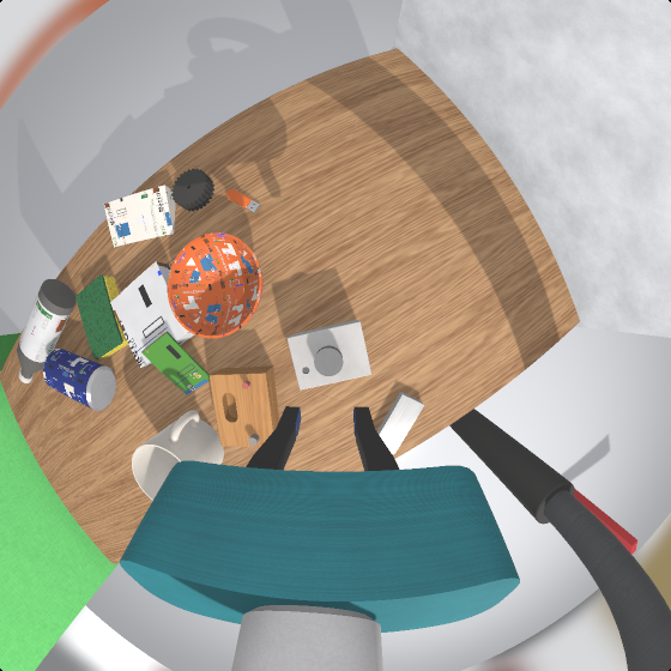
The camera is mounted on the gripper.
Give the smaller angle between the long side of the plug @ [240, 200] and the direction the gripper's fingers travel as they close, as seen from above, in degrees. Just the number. 34
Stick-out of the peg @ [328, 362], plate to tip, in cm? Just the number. 1.6
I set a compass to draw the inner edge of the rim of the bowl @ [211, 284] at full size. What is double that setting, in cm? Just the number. 10.6
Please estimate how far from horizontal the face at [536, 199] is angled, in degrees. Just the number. 90
